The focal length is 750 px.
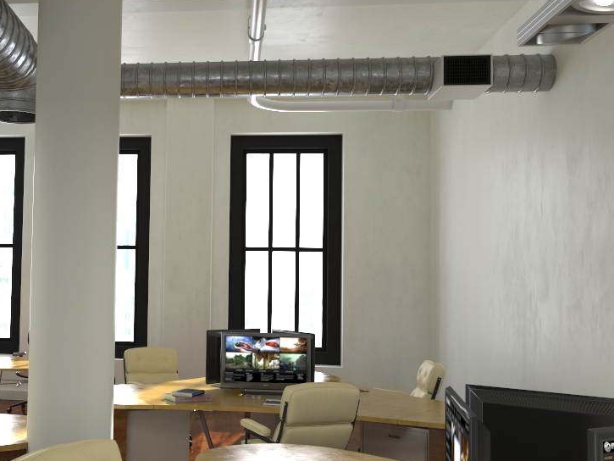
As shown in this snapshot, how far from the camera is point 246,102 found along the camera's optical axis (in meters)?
11.0

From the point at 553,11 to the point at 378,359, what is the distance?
25.5 feet

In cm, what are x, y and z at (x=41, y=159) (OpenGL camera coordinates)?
(-153, 42, -423)

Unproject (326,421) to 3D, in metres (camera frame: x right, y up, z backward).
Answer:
(0.13, -1.37, -5.53)

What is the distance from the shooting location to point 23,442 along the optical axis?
413 cm

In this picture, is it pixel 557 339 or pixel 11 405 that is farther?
pixel 11 405

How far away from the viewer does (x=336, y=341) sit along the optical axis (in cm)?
1107

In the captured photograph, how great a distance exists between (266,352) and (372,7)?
3495 millimetres

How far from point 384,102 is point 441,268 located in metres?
2.28

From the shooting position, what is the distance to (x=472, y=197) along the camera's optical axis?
9.28 metres

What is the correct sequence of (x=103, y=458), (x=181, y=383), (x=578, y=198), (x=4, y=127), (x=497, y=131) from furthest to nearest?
(x=4, y=127) > (x=497, y=131) > (x=181, y=383) > (x=578, y=198) > (x=103, y=458)

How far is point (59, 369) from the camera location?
13.4ft

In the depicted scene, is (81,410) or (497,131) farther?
(497,131)

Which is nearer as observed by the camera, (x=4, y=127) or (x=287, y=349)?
(x=287, y=349)

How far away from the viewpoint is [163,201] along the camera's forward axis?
10800mm

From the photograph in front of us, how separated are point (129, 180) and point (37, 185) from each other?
44.4 feet

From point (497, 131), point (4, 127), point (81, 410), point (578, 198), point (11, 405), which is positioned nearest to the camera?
point (81, 410)

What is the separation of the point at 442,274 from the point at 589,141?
4.18 meters

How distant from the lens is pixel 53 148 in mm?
4192

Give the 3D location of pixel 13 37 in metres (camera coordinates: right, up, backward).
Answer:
(-2.13, 1.44, -5.27)

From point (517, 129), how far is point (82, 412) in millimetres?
5427

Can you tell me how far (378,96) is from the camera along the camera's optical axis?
36.5 ft

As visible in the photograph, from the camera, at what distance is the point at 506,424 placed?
3206 millimetres
